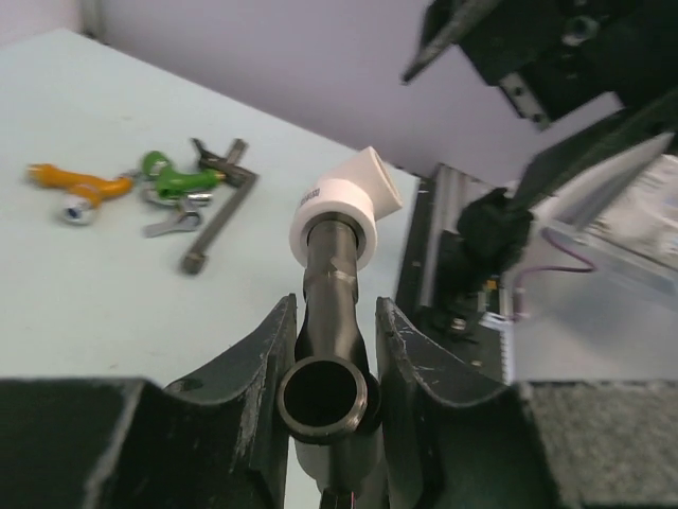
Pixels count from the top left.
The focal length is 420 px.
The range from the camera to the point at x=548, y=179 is 8 in.
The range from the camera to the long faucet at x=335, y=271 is 5 in.
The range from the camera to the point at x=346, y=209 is 7 in.
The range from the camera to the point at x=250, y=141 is 27 in.
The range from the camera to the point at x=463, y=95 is 28 in.
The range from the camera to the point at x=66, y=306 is 16 in.
